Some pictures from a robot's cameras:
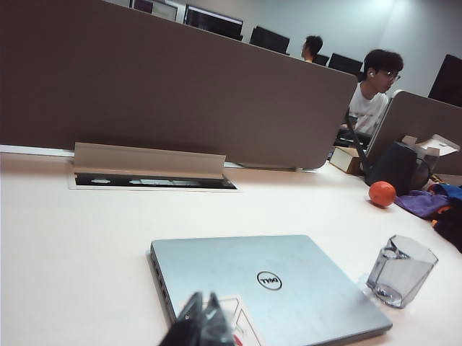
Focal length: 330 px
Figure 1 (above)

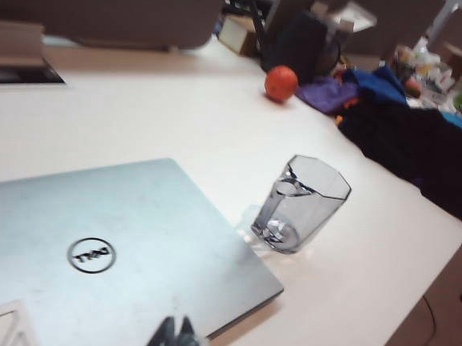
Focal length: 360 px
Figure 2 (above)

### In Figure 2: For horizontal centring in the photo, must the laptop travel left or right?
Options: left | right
right

